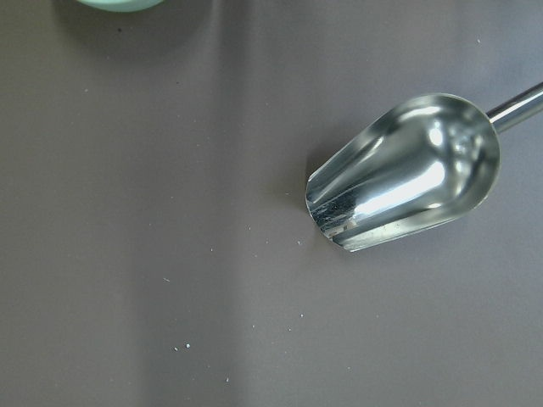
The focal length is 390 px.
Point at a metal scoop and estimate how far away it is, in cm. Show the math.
Location: (407, 170)
Endpoints: (410, 100), (449, 222)
Size in the image = sqrt((449 - 410)^2 + (222 - 100)^2) = 128 px
Real size ≈ 10.1 cm
Distance from the camera = focal length * real size / size in the image = 390 * 10.1 / 128 = 30.8 cm
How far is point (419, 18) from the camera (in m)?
0.33
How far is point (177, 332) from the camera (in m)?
0.34
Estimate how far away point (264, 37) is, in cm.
32.9
